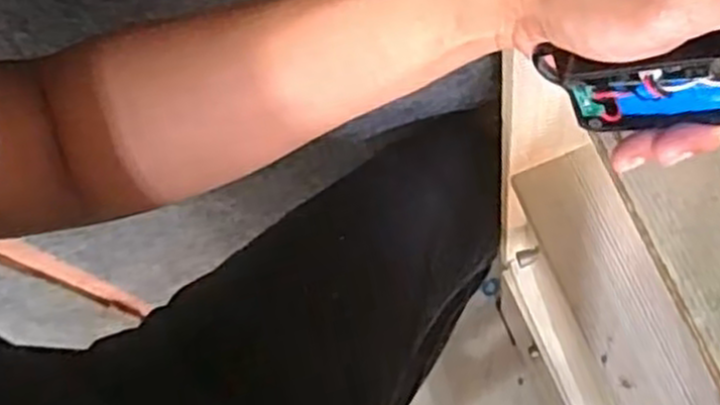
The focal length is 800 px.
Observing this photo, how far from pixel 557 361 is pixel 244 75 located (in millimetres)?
576

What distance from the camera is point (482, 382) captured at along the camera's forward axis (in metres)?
1.172

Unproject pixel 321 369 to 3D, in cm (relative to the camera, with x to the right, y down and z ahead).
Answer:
(-2.7, 13.1, 66.6)

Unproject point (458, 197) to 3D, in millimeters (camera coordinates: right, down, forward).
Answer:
(93, -5, 746)

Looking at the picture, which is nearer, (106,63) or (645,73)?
(645,73)

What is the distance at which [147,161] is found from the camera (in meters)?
0.395

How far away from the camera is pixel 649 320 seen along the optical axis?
55.1cm

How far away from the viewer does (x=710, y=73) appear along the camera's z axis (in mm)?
269

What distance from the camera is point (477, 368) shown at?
3.875ft

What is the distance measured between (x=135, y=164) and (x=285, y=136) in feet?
0.230

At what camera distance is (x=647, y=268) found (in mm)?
561

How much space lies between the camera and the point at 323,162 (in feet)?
2.697

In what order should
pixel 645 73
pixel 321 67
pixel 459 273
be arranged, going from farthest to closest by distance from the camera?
1. pixel 459 273
2. pixel 321 67
3. pixel 645 73

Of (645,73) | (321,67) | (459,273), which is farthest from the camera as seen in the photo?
(459,273)

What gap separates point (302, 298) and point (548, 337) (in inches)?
11.70

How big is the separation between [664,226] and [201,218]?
604mm

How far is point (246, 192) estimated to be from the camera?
2.707 ft

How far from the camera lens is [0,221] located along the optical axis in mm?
403

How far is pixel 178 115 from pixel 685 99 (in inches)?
8.84

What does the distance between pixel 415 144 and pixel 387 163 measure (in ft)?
0.124

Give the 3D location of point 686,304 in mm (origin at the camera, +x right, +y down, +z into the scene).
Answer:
(126, 40, 298)

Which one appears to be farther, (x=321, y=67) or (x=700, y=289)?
(x=321, y=67)
